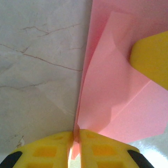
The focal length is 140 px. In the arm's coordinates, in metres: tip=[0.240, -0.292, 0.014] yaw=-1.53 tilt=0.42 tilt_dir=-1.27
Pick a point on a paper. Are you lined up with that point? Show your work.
Paper: at (120, 101)
Going straight down, the gripper lands at: (73, 136)
Offset right in the picture ≈ 0.035 m
Offset up in the picture ≈ 0.020 m
Picture right, in the arm's axes = (cos(yaw), sin(yaw)) = (cos(-1.53), sin(-1.53)) = (0.041, -0.999)
Picture up, in the arm's axes = (-sin(yaw), cos(yaw)) = (0.999, 0.041)
Move = offset right * picture right + offset up * picture up = 0.035 * (0.041, -0.999) + 0.020 * (0.999, 0.041) = (0.021, -0.034) m
Goal = tip + move = (0.240, -0.292) + (0.021, -0.034) = (0.261, -0.326) m
Length of the move = sqrt(0.021^2 + (-0.034)^2) = 0.040 m
Lined up (within 0.02 m)? 0.040 >= 0.02, so no
